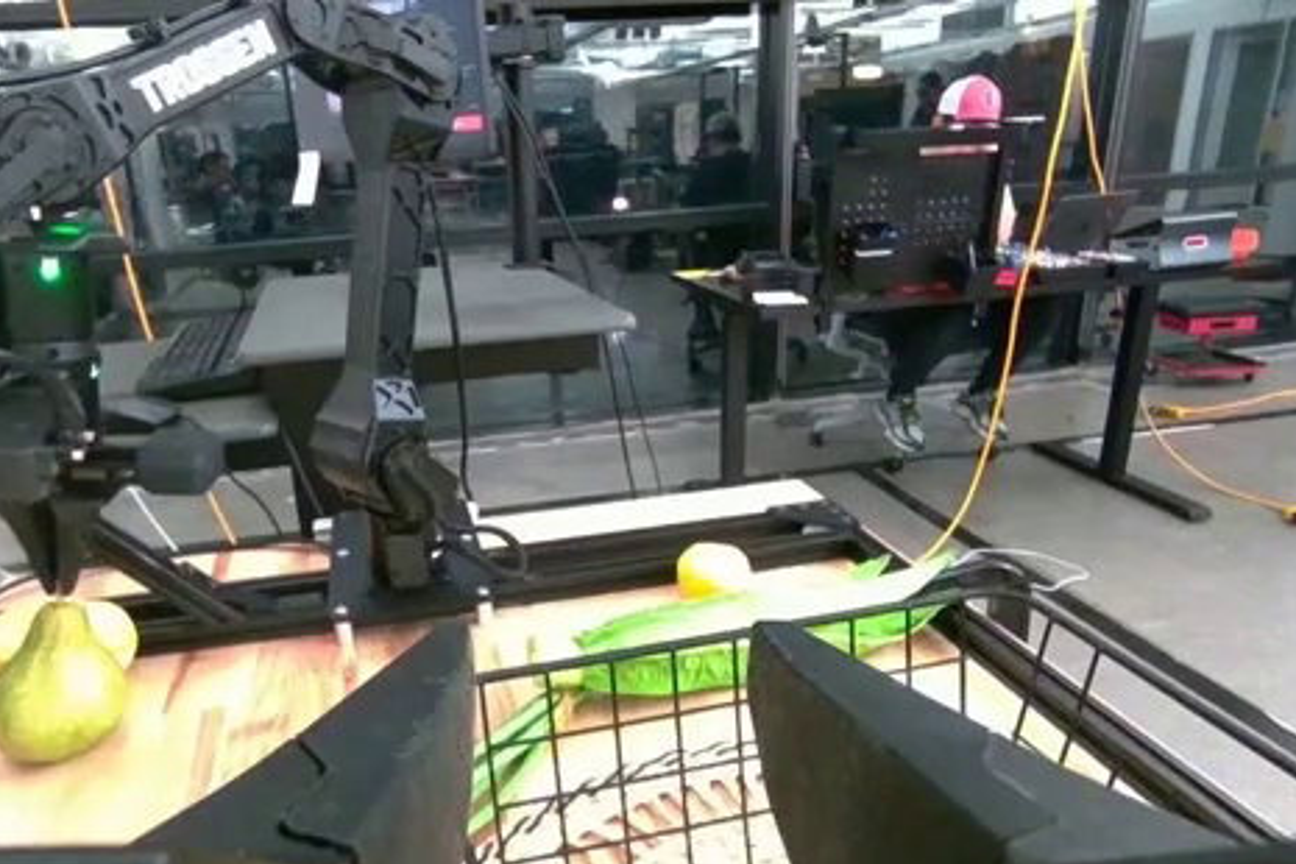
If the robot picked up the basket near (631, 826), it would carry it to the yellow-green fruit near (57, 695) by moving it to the left in the frame.
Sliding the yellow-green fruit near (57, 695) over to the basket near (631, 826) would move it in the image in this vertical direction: down.
